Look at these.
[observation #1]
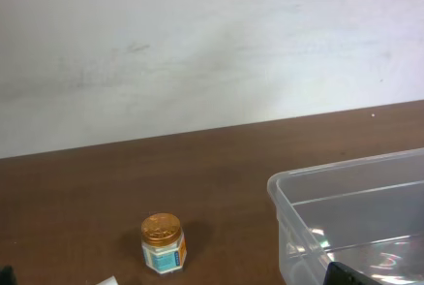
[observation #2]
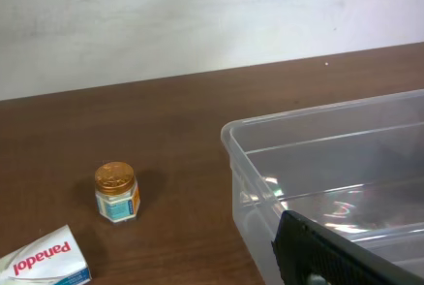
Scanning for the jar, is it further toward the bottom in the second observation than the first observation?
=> no
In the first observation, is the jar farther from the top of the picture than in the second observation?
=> yes
